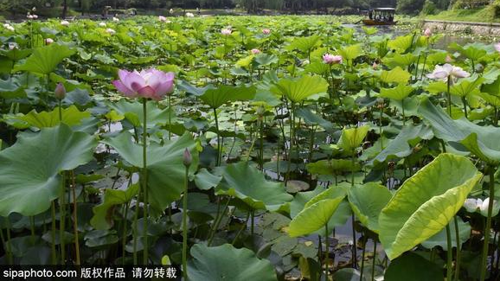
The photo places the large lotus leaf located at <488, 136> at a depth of 2.3 metres.
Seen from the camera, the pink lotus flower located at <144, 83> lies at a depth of 2.3 metres.
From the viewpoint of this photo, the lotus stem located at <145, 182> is 2.3 metres away.
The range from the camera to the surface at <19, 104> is 2.7 metres.
